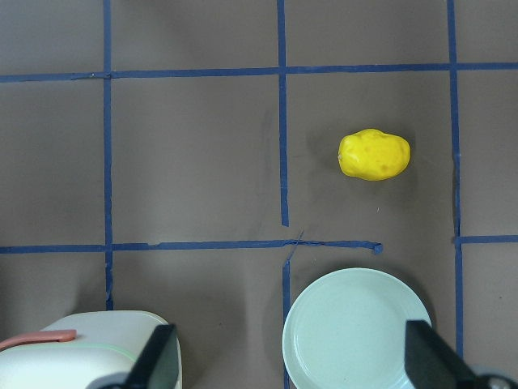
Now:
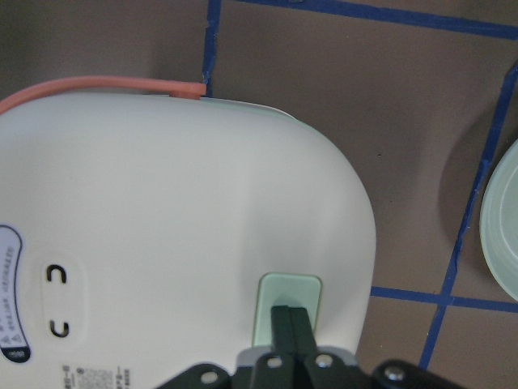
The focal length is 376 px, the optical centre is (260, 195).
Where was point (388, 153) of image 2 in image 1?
[225, 322]
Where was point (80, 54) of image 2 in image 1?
[35, 291]
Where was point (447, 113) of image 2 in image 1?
[254, 293]
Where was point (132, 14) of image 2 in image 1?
[63, 266]
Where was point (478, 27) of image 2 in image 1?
[259, 244]
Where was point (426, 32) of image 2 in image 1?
[230, 251]
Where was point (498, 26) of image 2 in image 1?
[270, 241]
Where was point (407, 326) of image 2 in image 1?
out of view
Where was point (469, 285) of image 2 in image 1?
out of view
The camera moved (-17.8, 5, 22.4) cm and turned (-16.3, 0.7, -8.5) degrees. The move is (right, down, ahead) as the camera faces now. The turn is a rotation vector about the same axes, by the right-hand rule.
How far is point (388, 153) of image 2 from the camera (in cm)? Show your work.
Match in image 1: (225, 322)
Lens distortion: small
Corrected for the turn = (225, 322) rotated by (16.3, -0.7, 8.5) degrees = (212, 205)
Shift in x = 212 - 388 = -176 px
Pixels from centre = 212 - 260 = -48 px
Depth = (focal length * move right - pixels from centre * move ahead) / shift = (376 * (-17.8) - (-48) * 22.4) / (-176) = (-6692.8 - (-1075.2)) / (-176) = -5617.6 / (-176) = 31.9 cm
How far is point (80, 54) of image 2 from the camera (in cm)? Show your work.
Match in image 1: (35, 291)
Lens distortion: small
Corrected for the turn = (35, 291) rotated by (16.3, -0.7, 8.5) degrees = (29, 149)
Shift in y = 149 - 54 = 95 px
Pixels from centre = 149 - 195 = -46 px
Depth = (focal length * move down - pixels from centre * move ahead) / shift = (376 * 5 - (-46) * 22.4) / 95 = (1880 - (-1030.4)) / 95 = 2910.4 / 95 = 30.6 cm
